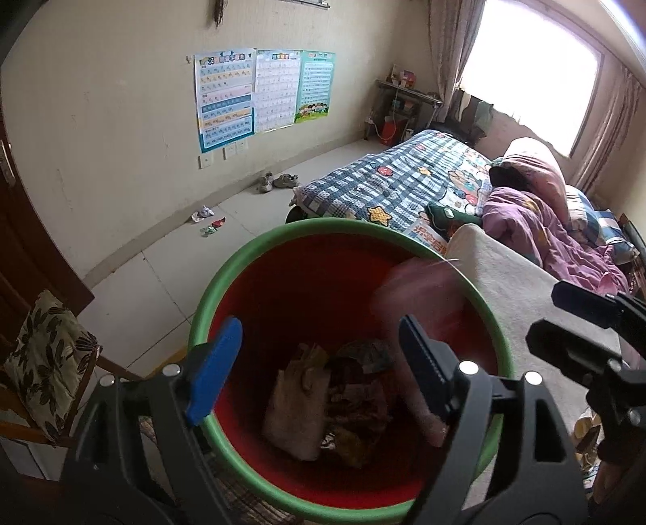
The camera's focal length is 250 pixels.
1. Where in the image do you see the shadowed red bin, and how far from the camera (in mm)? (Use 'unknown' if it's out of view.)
(306,283), 241 mm
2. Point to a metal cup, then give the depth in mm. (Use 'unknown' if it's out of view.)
unknown
